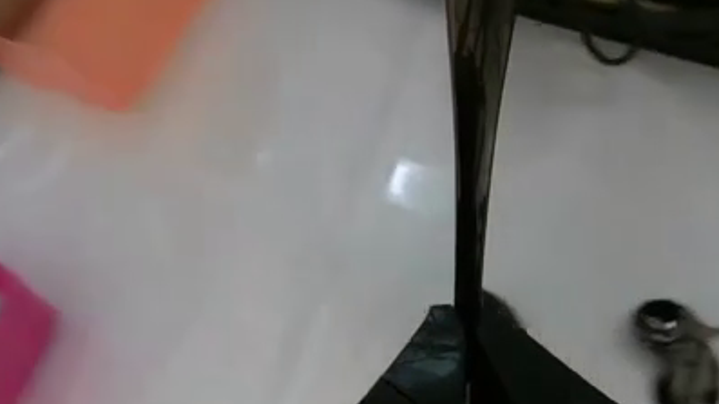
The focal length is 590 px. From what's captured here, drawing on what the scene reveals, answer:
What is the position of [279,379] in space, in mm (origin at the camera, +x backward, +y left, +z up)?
(-355, 48, -108)

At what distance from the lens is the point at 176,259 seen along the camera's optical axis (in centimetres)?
39.2

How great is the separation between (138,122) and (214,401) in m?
0.209

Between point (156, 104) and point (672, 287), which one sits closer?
point (672, 287)

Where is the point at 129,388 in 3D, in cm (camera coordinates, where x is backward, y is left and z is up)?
(-35.7, 13.9, -11.3)

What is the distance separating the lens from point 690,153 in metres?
0.409

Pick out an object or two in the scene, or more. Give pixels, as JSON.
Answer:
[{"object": "dark spoon", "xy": [464, 109]}]

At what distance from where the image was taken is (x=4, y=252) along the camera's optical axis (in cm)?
39.9

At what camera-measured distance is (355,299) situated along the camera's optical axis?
0.374 metres

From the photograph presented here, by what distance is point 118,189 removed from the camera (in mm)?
415

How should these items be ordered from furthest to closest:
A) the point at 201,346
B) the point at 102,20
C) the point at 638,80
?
the point at 102,20 > the point at 638,80 > the point at 201,346

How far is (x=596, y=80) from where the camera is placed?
43.9 cm

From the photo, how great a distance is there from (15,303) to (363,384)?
0.199m

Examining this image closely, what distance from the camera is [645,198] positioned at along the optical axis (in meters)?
0.395

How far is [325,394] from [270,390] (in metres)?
0.033

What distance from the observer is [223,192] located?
16.20 inches

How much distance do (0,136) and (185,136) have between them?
0.430ft

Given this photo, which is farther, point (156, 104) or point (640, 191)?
point (156, 104)
